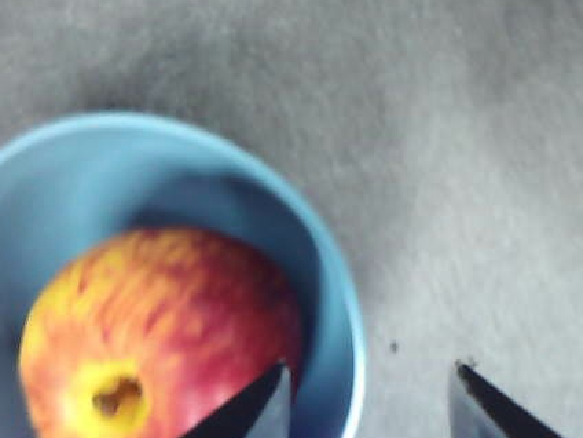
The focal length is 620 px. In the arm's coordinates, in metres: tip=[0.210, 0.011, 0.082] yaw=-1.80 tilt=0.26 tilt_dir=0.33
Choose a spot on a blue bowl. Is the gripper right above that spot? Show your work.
Blue bowl: at (6, 205)
Where the gripper would land: (404, 302)
Gap right in the picture ≈ -0.104 m
Gap up in the picture ≈ 0.033 m
Picture right, in the arm's axes = (cos(yaw), sin(yaw)) = (cos(-1.80), sin(-1.80)) = (-0.227, -0.974)
Picture up, in the arm's axes = (-sin(yaw), cos(yaw)) = (0.974, -0.227)
Move = gap right × picture right + gap up × picture up = -0.104 × (-0.227, -0.974) + 0.033 × (0.974, -0.227) = (0.056, 0.094) m
Target = tip + move = (0.210, 0.011) + (0.056, 0.094) = (0.266, 0.105) m
Length of the move = √(0.056² + 0.094²) = 0.109 m
Lined up (within 0.02 m)? 0.109 ≥ 0.02, so no
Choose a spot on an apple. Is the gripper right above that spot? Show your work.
Apple: at (156, 342)
Where the gripper would land: (404, 302)
Gap right in the picture ≈ -0.053 m
Gap up in the picture ≈ 0.003 m
Picture right, in the arm's axes = (cos(yaw), sin(yaw)) = (cos(-1.80), sin(-1.80)) = (-0.227, -0.974)
Picture up, in the arm's axes = (-sin(yaw), cos(yaw)) = (0.974, -0.227)
Move = gap right × picture right + gap up × picture up = -0.053 × (-0.227, -0.974) + 0.003 × (0.974, -0.227) = (0.015, 0.051) m
Target = tip + move = (0.210, 0.011) + (0.015, 0.051) = (0.225, 0.062) m
Length of the move = √(0.015² + 0.051²) = 0.053 m
Lined up (within 0.02 m)? 0.053 ≥ 0.02, so no
